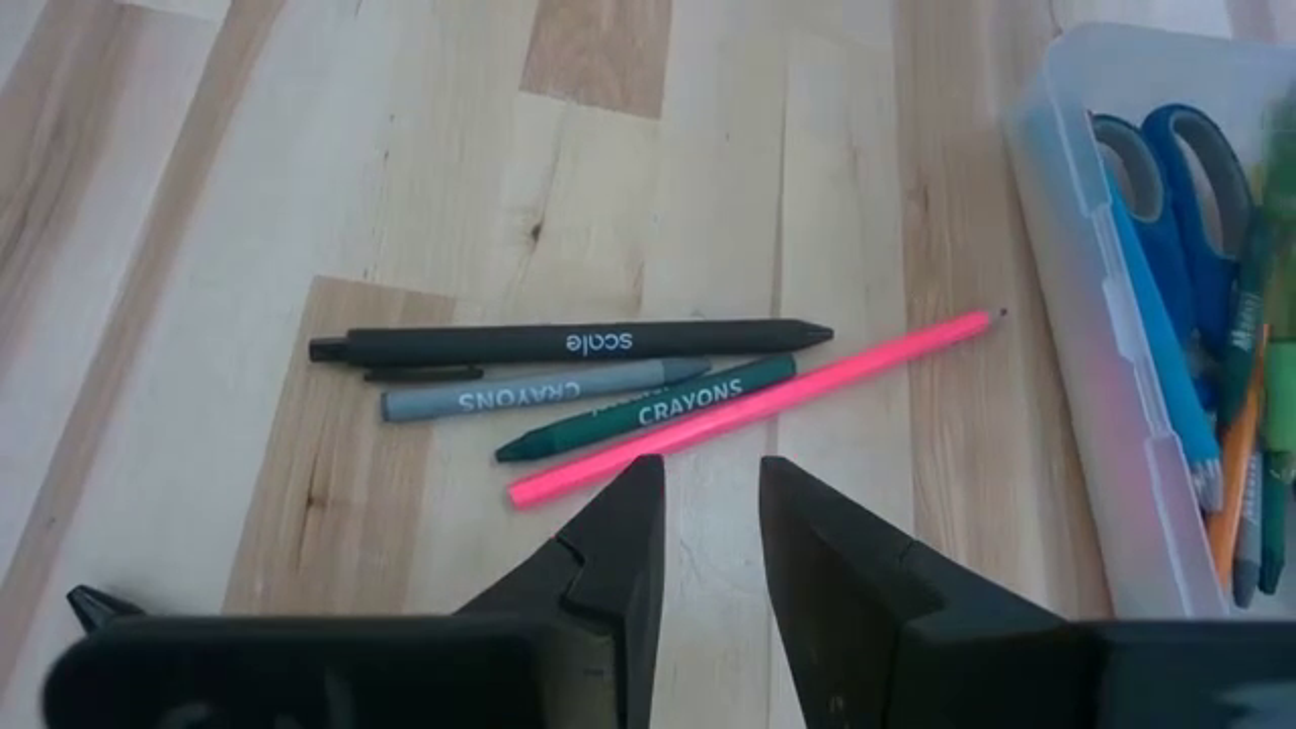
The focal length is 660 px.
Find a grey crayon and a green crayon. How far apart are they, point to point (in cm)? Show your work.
Grey crayon: at (547, 395), depth ≈ 17.6 cm
Green crayon: at (649, 412), depth ≈ 18.0 cm
Gap in the image plane ≈ 2.7 cm
Depth gap = 18.0 − 17.6 = 0.4 cm
Straight-line distance = √(gap in the image plane² + depth gap²) = √(2.7² + 0.4²) = 2.7 cm
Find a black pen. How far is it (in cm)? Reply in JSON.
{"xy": [568, 339], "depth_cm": 17.9}
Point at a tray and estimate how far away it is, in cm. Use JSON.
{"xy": [1054, 241], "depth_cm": 21.4}
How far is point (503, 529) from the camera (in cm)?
16.8
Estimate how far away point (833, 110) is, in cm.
23.5
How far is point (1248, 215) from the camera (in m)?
0.237
